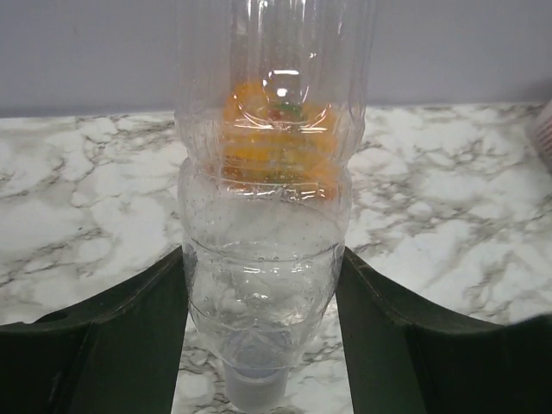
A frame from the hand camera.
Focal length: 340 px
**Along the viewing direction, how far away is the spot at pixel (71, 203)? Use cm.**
39.9

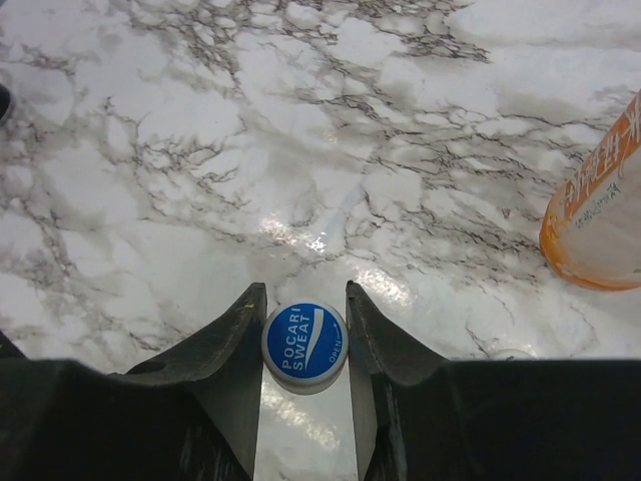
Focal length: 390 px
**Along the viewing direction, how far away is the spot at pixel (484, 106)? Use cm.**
27.6

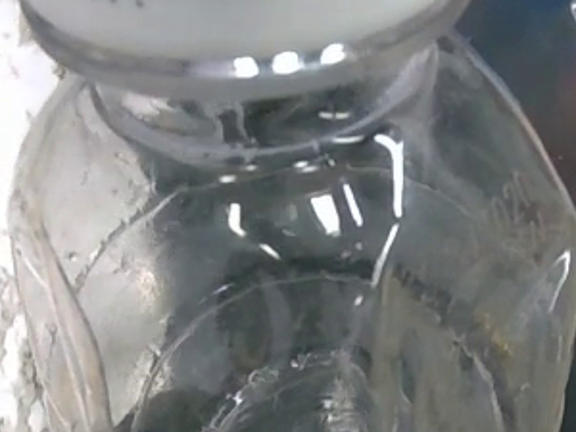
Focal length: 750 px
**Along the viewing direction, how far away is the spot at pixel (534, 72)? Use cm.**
63.5

